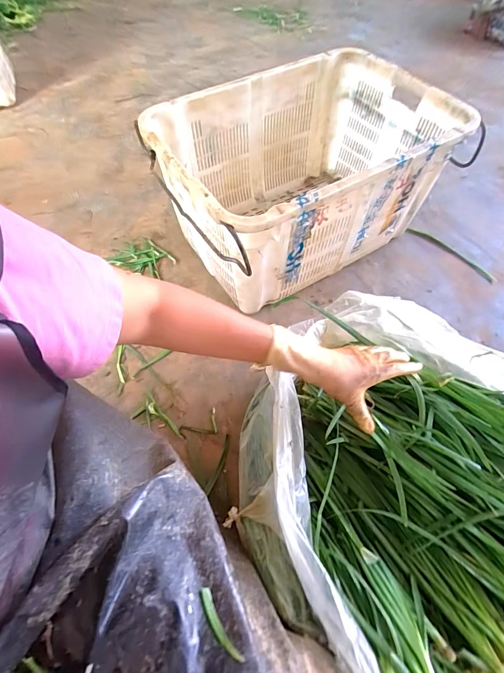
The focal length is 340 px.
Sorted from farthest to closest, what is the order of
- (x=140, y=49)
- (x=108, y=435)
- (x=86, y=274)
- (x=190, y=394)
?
(x=140, y=49), (x=190, y=394), (x=108, y=435), (x=86, y=274)

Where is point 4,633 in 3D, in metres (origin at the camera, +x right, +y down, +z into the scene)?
(-0.198, 0.238, 0.272)

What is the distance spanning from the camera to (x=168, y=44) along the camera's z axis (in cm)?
110.1

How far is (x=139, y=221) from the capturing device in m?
1.036

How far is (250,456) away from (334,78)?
0.907 m

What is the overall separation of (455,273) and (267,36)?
3.401 ft

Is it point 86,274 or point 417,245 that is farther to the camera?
point 417,245

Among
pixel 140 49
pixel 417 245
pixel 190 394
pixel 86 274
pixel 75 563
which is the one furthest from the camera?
pixel 140 49

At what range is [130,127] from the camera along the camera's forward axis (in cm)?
105.7

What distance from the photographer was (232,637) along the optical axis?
0.997ft

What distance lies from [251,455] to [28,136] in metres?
1.319

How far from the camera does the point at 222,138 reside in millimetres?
837

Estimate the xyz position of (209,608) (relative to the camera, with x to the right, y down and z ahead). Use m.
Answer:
(-0.040, 0.256, 0.320)

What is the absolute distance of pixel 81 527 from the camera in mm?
326

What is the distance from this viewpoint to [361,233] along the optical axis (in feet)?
2.676

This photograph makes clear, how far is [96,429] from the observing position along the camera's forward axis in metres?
0.392

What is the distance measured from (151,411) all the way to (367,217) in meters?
0.655

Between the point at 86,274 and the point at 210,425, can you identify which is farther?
the point at 210,425

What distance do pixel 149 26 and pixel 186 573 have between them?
139.0 cm

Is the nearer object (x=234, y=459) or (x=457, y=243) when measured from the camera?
(x=234, y=459)

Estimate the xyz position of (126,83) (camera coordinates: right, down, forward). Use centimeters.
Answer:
(-40.6, -81.3, 109.6)

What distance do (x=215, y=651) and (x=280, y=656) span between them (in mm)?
65

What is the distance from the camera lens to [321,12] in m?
1.301
